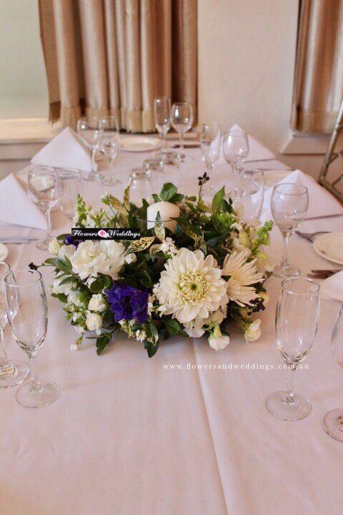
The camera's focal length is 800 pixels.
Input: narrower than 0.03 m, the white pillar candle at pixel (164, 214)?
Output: No.
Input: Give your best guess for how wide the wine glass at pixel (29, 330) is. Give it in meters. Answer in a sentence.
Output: The estimated width of the wine glass at pixel (29, 330) is 0.06 m.
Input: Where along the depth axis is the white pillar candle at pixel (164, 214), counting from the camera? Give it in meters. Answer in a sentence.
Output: The depth of the white pillar candle at pixel (164, 214) is 1.56 m.
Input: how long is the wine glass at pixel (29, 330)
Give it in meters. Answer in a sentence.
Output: In real life, the wine glass at pixel (29, 330) is about 0.23 m long.
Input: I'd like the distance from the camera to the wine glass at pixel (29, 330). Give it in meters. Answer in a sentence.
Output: Relative to the camera, the wine glass at pixel (29, 330) sits at a depth of 1.35 m.
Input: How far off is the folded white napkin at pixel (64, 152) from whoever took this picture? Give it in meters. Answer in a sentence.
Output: The scene depth at the folded white napkin at pixel (64, 152) is 2.49 m.
